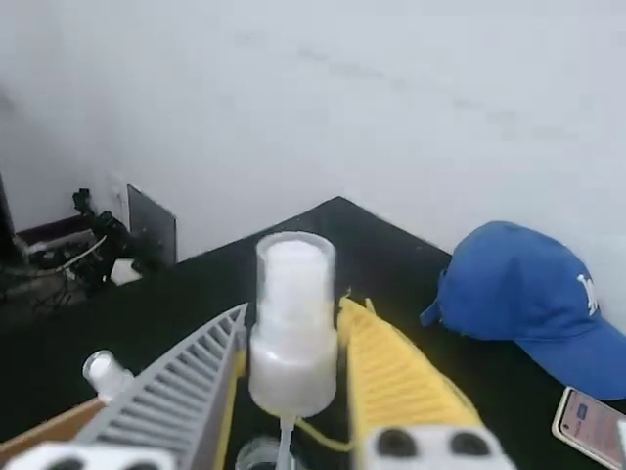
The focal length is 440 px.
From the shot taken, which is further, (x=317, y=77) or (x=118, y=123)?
(x=118, y=123)

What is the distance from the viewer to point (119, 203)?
1.74 m

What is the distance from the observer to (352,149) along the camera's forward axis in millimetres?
872

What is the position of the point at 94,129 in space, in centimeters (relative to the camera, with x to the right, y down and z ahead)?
(-77.6, -37.6, 167.6)

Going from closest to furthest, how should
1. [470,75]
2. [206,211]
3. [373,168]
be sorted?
[470,75], [373,168], [206,211]

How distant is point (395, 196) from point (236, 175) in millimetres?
475

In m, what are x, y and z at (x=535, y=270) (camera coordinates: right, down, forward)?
(0.290, 0.050, 0.553)

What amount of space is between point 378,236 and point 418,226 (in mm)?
86

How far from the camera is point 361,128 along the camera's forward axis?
84.3cm

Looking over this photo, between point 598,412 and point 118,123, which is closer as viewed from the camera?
point 598,412

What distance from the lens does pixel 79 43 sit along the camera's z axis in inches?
60.18

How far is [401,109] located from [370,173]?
0.457 ft

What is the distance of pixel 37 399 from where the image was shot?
0.45 meters

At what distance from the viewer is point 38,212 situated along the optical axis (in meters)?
1.86

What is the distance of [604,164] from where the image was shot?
0.59 m

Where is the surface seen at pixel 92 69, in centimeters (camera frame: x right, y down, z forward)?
(-71.3, -54.9, 152.6)

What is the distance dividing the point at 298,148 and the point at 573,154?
1.727 feet

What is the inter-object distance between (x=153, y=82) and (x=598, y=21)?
1097 millimetres

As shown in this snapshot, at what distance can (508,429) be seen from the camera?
18.69 inches

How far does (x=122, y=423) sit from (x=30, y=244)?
2.16 metres

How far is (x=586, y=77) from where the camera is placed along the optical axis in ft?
1.89

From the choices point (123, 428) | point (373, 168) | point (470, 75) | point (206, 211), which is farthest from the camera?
point (206, 211)
